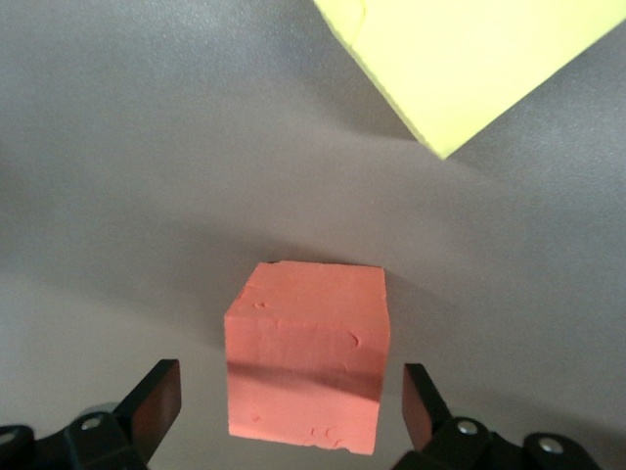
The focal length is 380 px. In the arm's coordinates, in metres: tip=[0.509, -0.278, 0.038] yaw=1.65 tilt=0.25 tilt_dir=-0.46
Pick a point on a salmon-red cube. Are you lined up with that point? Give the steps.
Salmon-red cube: pixel (308, 358)
Where the gripper would land: (292, 382)
Offset right in the image ≈ 0.011 m
Offset up in the image ≈ 0.023 m
Image right, in the arm's axes = (cos(yaw), sin(yaw)) = (cos(1.65), sin(1.65)) = (-0.079, 0.997)
Image up, in the arm's axes = (-sin(yaw), cos(yaw)) = (-0.997, -0.079)
Move = offset right * image right + offset up * image up = 0.011 * (-0.079, 0.997) + 0.023 * (-0.997, -0.079) = (-0.024, 0.009) m
Goal = tip + move = (0.509, -0.278) + (-0.024, 0.009) = (0.485, -0.269) m
Length of the move = sqrt((-0.024)^2 + 0.009^2) = 0.026 m
Lined up (within 0.02 m)? 0.026 >= 0.02, so no
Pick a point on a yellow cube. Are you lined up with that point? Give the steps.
Yellow cube: pixel (469, 58)
Where the gripper would land: (292, 382)
Offset right in the image ≈ 0.057 m
Offset up in the image ≈ 0.124 m
Image right, in the arm's axes = (cos(yaw), sin(yaw)) = (cos(1.65), sin(1.65)) = (-0.079, 0.997)
Image up, in the arm's axes = (-sin(yaw), cos(yaw)) = (-0.997, -0.079)
Move = offset right * image right + offset up * image up = 0.057 * (-0.079, 0.997) + 0.124 * (-0.997, -0.079) = (-0.128, 0.047) m
Goal = tip + move = (0.509, -0.278) + (-0.128, 0.047) = (0.381, -0.231) m
Length of the move = sqrt((-0.128)^2 + 0.047^2) = 0.136 m
Lined up (within 0.02 m)? 0.136 >= 0.02, so no
